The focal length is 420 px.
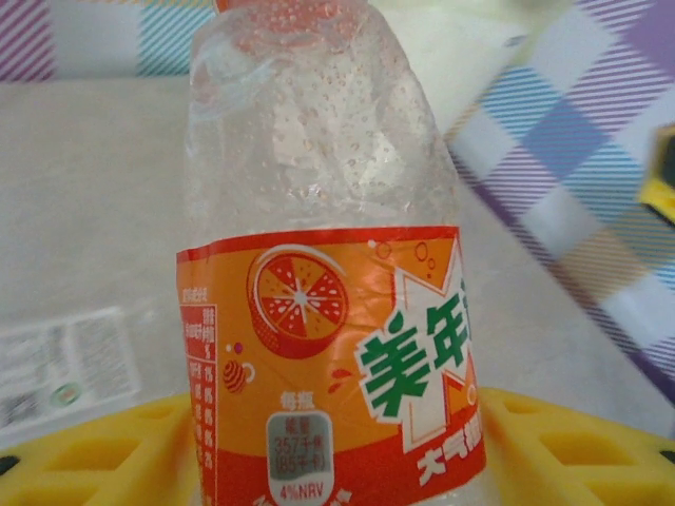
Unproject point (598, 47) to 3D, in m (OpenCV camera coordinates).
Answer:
(0.349, -0.270, 0.536)

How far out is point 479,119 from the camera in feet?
2.218

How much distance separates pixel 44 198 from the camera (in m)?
0.344

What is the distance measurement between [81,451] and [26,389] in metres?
0.200

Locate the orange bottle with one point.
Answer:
[327, 358]

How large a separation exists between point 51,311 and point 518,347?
464 millimetres

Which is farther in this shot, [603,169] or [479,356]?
[603,169]

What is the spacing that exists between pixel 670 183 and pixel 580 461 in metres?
0.142

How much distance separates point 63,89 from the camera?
421 mm

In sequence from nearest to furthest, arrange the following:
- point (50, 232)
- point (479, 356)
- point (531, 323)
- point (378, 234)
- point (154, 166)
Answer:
point (378, 234)
point (50, 232)
point (154, 166)
point (479, 356)
point (531, 323)

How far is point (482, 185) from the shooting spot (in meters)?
0.706

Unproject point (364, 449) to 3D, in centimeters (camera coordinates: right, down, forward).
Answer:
(0.4, 2.5, 5.4)

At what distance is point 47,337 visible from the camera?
24.0cm

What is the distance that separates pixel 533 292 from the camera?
558 millimetres

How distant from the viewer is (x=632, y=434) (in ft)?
0.222

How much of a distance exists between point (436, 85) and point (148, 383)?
34.4cm

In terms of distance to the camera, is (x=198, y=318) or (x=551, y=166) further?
(x=551, y=166)

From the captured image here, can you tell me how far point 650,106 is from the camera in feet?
1.701
